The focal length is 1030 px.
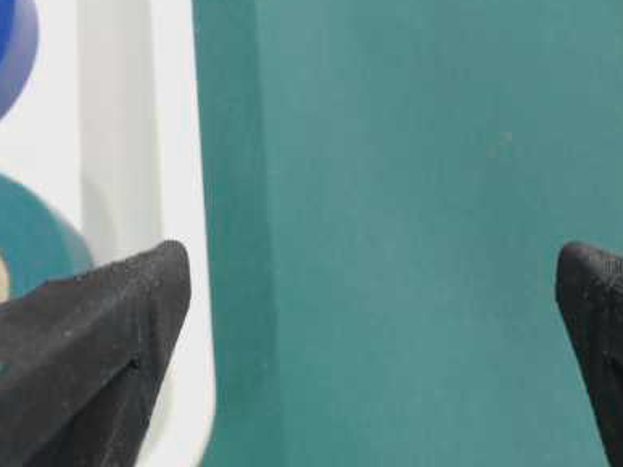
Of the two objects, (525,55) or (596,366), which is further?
(525,55)

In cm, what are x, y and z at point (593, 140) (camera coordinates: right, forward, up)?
(7.7, 27.7, 2.5)

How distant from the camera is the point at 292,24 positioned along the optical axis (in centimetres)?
29.1

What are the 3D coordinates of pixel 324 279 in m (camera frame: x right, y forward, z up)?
(0.003, 0.275, -0.012)

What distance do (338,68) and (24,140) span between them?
90mm

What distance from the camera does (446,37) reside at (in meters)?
0.287

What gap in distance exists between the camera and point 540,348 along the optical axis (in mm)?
266

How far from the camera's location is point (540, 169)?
277mm

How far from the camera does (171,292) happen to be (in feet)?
0.519

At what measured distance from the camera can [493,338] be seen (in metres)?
0.268

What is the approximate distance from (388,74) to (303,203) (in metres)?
0.044

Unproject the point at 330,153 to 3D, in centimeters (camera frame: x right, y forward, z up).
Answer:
(0.5, 28.2, 2.2)

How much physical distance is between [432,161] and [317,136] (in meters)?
0.032

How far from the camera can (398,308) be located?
0.272m

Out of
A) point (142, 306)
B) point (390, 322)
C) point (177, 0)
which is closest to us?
point (142, 306)

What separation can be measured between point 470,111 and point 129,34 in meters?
0.099

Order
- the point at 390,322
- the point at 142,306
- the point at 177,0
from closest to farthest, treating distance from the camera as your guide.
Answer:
the point at 142,306
the point at 177,0
the point at 390,322

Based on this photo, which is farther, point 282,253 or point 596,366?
point 282,253

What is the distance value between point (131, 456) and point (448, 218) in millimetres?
151

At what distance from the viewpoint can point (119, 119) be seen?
11.27 inches

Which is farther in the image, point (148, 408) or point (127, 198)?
point (127, 198)

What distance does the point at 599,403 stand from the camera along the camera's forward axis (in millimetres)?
144

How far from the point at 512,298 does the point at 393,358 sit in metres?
0.035
